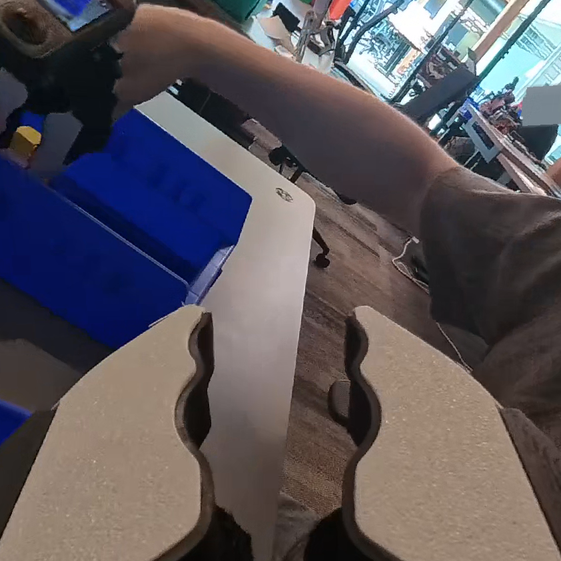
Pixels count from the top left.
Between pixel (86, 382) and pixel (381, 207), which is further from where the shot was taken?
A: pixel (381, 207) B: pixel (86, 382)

A

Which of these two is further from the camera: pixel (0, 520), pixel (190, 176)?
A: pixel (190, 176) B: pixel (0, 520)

A

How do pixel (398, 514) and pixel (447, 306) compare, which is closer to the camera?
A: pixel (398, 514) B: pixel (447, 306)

A

